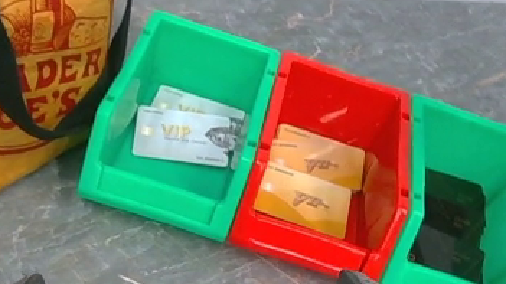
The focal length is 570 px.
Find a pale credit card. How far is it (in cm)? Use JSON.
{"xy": [167, 134], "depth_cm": 51.2}
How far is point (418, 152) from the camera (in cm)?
45.6
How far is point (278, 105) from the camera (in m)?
0.457
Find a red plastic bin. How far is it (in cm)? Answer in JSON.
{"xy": [359, 113], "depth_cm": 51.9}
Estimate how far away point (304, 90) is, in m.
0.515
